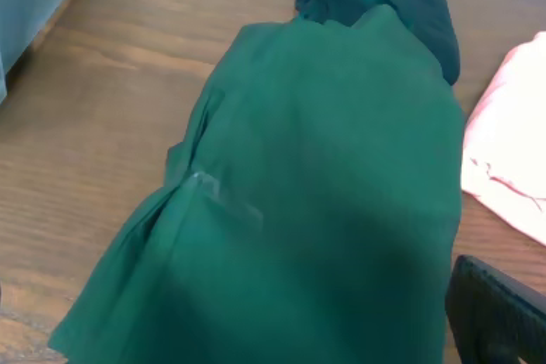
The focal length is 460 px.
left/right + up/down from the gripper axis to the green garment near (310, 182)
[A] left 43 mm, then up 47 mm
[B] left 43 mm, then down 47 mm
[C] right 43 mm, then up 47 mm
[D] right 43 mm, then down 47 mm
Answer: [D] right 43 mm, then down 47 mm
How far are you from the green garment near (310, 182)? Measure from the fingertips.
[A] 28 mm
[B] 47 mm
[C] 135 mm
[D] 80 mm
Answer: [C] 135 mm
